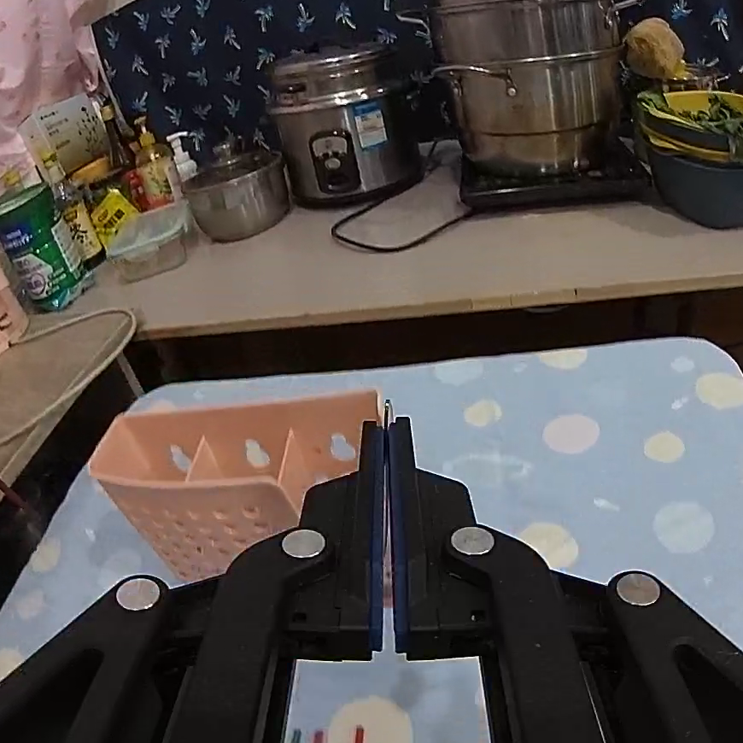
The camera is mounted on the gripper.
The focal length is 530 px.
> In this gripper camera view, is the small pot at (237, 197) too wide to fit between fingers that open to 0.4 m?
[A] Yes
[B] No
B
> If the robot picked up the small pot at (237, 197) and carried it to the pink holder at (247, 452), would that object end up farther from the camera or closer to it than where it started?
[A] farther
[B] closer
B
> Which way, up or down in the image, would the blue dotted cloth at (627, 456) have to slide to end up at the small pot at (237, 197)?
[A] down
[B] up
B
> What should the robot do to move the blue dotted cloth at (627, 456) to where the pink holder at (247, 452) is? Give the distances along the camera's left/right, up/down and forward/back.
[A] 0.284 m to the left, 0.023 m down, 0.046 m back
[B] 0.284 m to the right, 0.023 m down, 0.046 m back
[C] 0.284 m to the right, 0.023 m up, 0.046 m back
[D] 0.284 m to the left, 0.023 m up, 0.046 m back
D
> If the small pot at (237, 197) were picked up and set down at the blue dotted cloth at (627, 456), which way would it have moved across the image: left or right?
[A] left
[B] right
B
